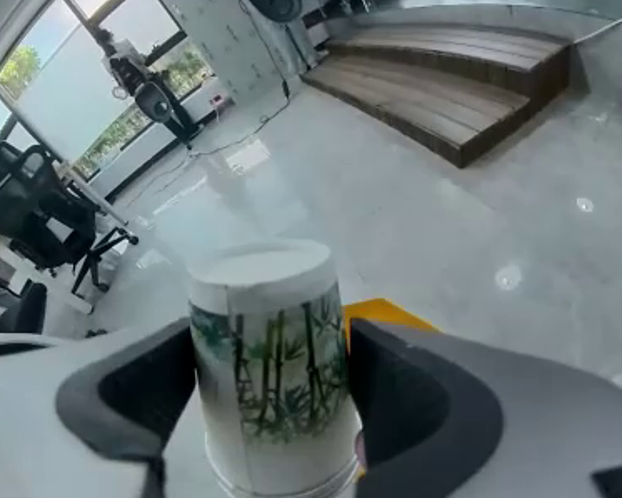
What's the depth to the spot at (426, 37)? Roughly is fine.
=> 97 centimetres
Which is further into the scene, the spot at (466, 159) or the spot at (147, 80)?
=> the spot at (147, 80)
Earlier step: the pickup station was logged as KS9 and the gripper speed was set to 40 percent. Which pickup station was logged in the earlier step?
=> The pickup station was logged as KS9.
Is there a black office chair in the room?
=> Yes, on the left
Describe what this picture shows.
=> A gripper holds a white paper cup with a green bamboo design in a bright room with a shiny pale floor, wooden steps, a black office chair and large windows.
What is the distance between the camera and the wooden platform at (456, 97)? Roughly is fine.
=> 79 centimetres
The spot at (399, 170) or the spot at (172, 204): which one is farther away from the camera?
=> the spot at (172, 204)
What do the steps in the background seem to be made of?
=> Wooden planks
